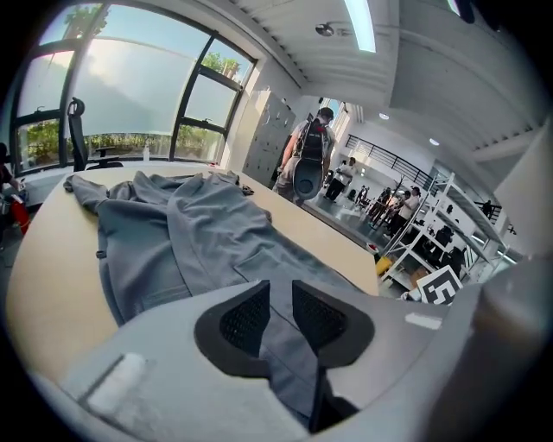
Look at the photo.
Input: What depth does the camera see the spot at pixel column 291, row 98 at?
Output: 2.24 meters
Input: If you stretched a string from the spot at pixel column 283, row 112 straight to the spot at pixel column 176, row 196, how long would it be?
Output: 2.37 meters
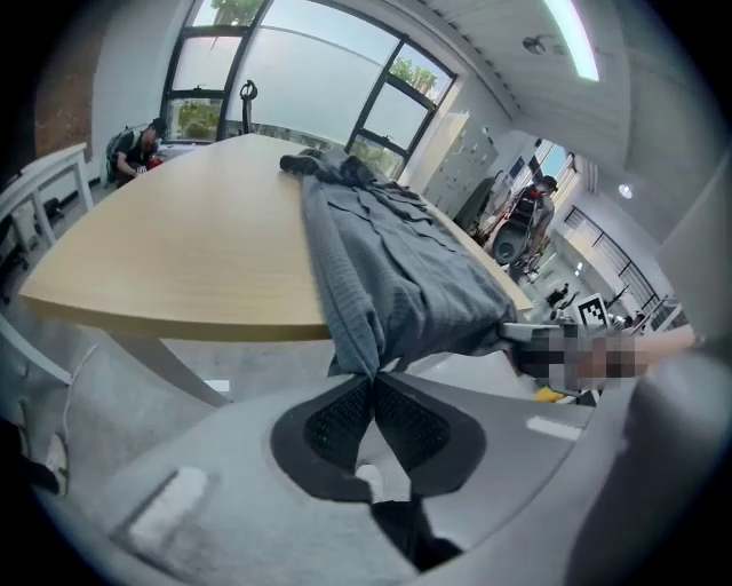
Input: What depth does the camera see the spot at pixel column 480, row 236 at?
Output: 3.02 meters
Input: If you stretched a string from the spot at pixel column 432, row 167 straight to the spot at pixel column 442, row 161, how long would it be?
Output: 0.14 meters
